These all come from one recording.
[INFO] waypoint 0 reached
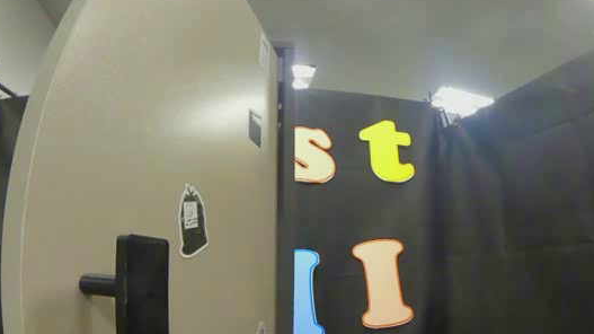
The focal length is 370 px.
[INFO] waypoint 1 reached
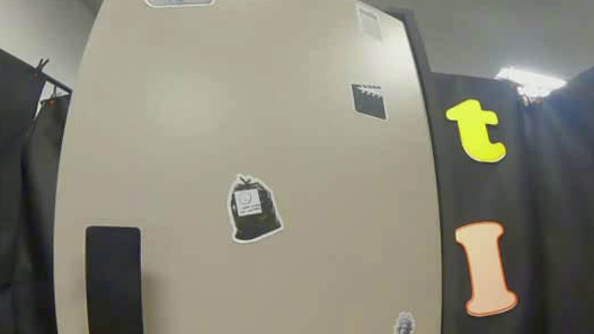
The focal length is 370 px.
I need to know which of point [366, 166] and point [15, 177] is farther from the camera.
point [15, 177]
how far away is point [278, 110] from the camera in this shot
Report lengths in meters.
about 0.27m
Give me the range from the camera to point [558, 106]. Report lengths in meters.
about 0.96m
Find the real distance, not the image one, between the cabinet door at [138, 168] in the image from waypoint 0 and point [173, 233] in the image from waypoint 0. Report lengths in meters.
about 0.05m
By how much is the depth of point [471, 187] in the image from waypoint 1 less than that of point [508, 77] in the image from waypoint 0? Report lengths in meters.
1.69m
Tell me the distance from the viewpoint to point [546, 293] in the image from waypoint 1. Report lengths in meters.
about 0.79m
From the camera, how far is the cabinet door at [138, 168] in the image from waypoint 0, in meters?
about 0.17m
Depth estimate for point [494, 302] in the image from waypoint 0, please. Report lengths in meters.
about 0.82m
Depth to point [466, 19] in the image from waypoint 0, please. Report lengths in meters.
about 2.22m
